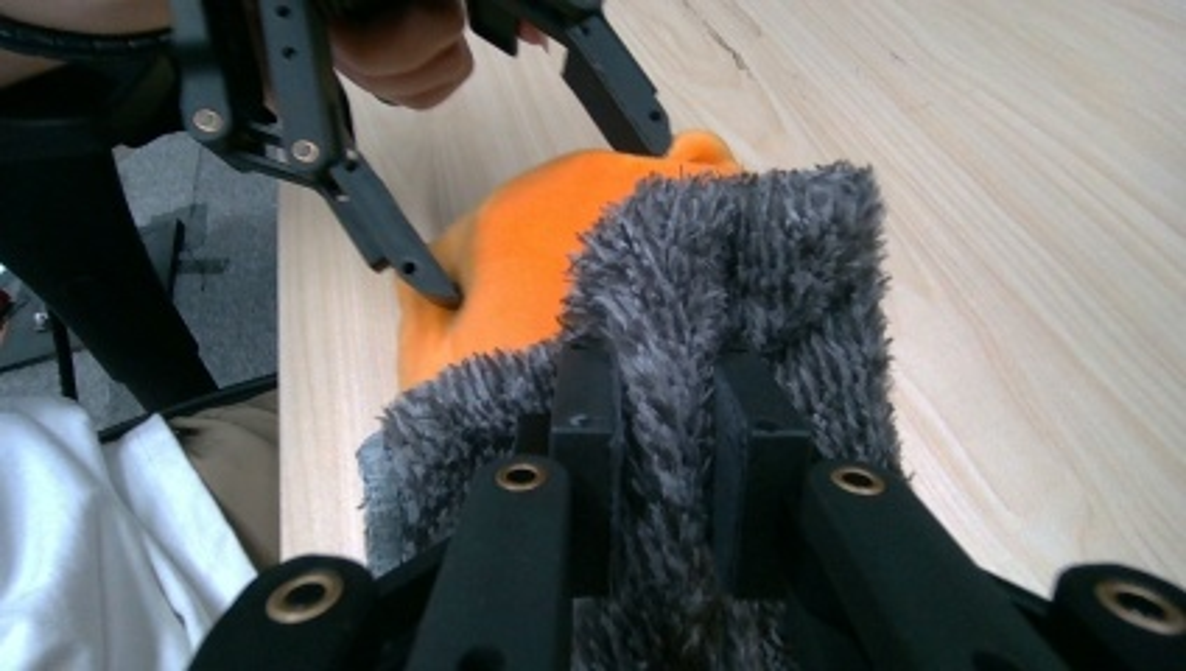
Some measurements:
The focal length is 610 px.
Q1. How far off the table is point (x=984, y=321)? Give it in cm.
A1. 0.0 cm

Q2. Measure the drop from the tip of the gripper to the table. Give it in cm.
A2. 10.4 cm

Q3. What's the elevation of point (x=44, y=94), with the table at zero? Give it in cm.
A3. 5.6 cm

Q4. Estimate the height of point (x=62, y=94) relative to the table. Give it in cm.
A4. 5.4 cm

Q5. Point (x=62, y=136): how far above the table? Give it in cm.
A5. 4.6 cm

